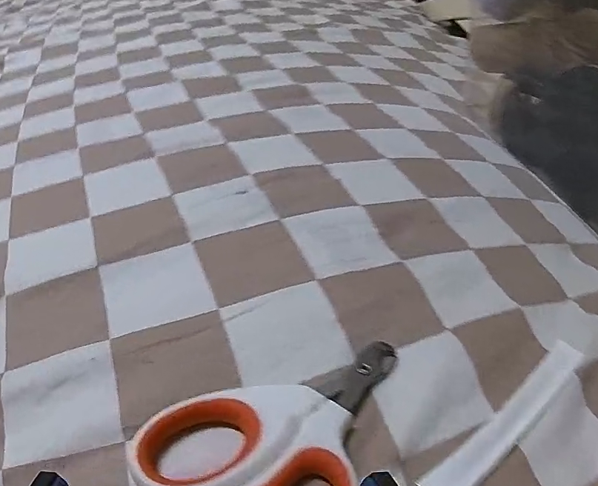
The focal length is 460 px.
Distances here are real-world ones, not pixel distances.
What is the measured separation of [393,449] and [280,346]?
5.0 centimetres

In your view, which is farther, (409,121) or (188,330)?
(409,121)

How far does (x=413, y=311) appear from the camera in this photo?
0.163 meters

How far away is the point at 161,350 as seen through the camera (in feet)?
0.456

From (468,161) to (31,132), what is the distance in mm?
278

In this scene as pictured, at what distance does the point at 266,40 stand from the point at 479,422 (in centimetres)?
39.0

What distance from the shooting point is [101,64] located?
362mm

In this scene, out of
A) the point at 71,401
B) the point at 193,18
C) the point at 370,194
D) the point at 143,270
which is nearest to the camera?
the point at 71,401

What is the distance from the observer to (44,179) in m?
0.216

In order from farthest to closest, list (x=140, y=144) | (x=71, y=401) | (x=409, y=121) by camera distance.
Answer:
(x=409, y=121) → (x=140, y=144) → (x=71, y=401)

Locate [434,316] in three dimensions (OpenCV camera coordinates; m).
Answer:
(0.051, 0.025, 0.163)

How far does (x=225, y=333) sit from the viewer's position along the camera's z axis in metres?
0.147

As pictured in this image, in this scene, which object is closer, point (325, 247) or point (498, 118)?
point (325, 247)

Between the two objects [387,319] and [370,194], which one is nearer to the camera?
[387,319]

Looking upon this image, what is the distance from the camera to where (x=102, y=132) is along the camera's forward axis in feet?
0.842

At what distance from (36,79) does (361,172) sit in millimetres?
302

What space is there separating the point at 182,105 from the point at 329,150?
0.106m

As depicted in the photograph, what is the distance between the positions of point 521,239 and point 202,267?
157mm

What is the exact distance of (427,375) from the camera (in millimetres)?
140

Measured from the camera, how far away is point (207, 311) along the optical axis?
6.06 inches

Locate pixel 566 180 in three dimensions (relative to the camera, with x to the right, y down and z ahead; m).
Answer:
(0.180, -0.053, 0.270)

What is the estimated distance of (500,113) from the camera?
0.318 meters

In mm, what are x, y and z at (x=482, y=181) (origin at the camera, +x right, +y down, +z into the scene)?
(108, -40, 254)
